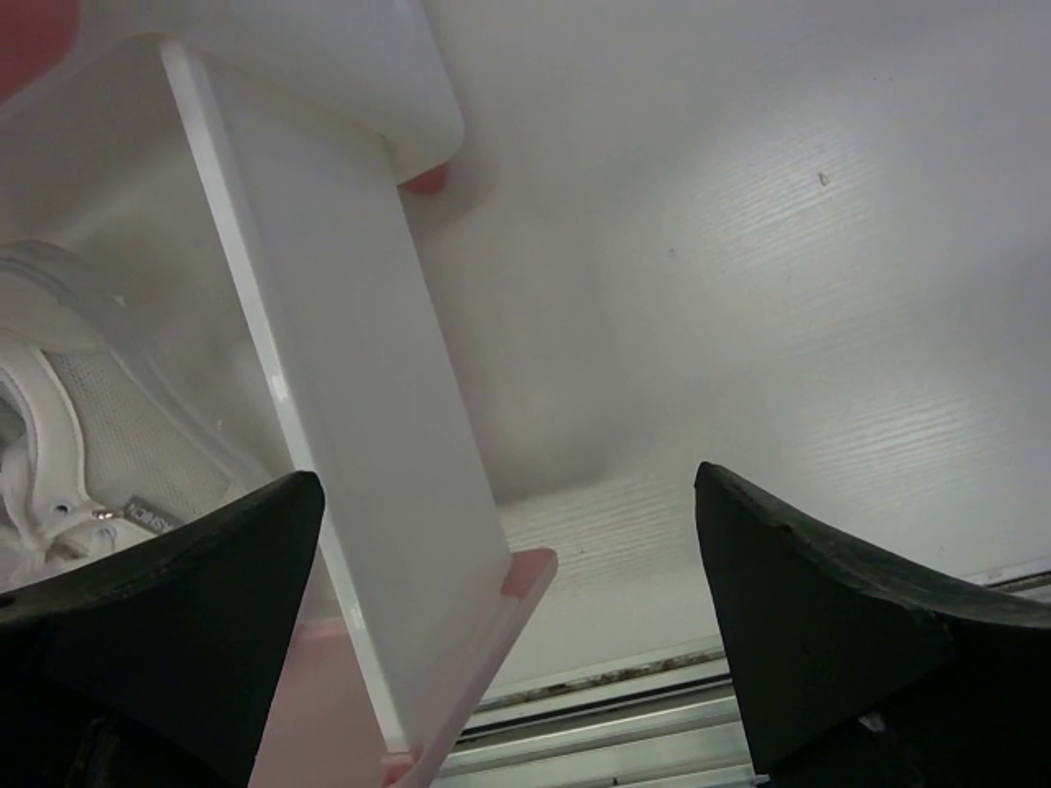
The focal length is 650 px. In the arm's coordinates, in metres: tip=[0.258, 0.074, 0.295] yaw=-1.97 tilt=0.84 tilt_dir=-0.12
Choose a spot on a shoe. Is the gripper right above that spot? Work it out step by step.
Shoe: pixel (82, 412)
Where the gripper would land: (651, 395)
Offset right in the picture ≈ -0.227 m
Offset up in the picture ≈ 0.005 m, ignoring height (the point only appears below the landing spot because of the viewpoint)
Picture right, in the arm's axes = (cos(yaw), sin(yaw)) = (cos(-1.97), sin(-1.97)) = (-0.389, -0.921)
Picture up, in the arm's axes = (-sin(yaw), cos(yaw)) = (0.921, -0.389)
Move = offset right * picture right + offset up * picture up = -0.227 * (-0.389, -0.921) + 0.005 * (0.921, -0.389) = (0.093, 0.207) m
Goal = tip + move = (0.258, 0.074) + (0.093, 0.207) = (0.351, 0.281) m
Length of the move = sqrt(0.093^2 + 0.207^2) = 0.227 m
Lined up (within 0.02 m)? 0.227 >= 0.02, so no
